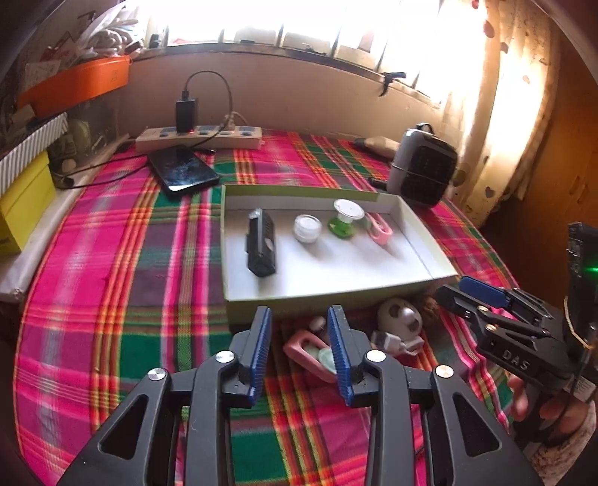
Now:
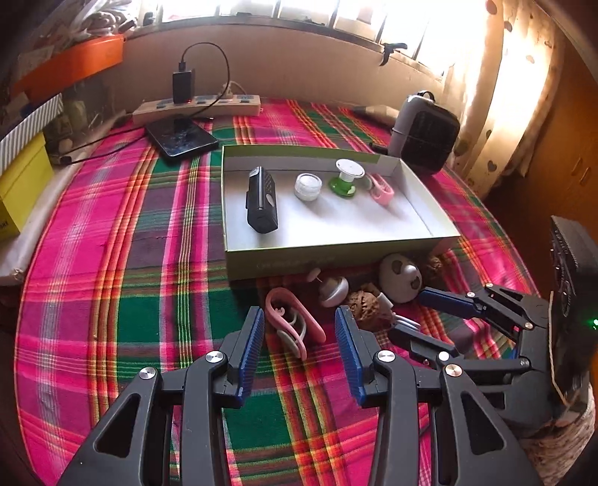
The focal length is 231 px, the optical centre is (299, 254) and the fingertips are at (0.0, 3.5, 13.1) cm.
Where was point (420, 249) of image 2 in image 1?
[418, 291]
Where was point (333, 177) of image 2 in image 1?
[333, 217]
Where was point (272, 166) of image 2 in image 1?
[272, 205]
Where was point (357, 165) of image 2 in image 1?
[356, 206]
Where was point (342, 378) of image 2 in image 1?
[337, 418]
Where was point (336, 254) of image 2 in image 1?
[334, 301]
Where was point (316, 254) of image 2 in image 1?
[314, 302]
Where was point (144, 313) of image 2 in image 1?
[146, 352]
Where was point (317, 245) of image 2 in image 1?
[315, 294]
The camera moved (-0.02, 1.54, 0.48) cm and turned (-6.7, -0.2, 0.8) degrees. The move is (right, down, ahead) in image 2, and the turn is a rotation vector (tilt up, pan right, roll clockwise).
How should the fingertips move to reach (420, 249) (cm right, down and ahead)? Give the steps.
Match in image 1: (418, 291)
Lens distortion: too large to triangulate
Depth ≈ 20.7 cm
Right of the camera ≈ 12.1 cm
Down from the camera ≈ -0.5 cm
Offset = (right, down, depth) − fingertips = (12.1, -0.5, 20.7) − (0.0, 3.5, 13.1) = (12.1, -4.0, 7.6) cm
Between the fingers? no
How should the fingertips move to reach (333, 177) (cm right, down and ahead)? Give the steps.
Match in image 1: (333, 217)
Lens distortion: too large to triangulate
Depth ≈ 26.8 cm
Right of the camera ≈ 4.2 cm
Down from the camera ≈ -9.3 cm
Offset = (right, down, depth) − fingertips = (4.2, -9.3, 26.8) − (0.0, 3.5, 13.1) = (4.2, -12.8, 13.7) cm
Between the fingers? no
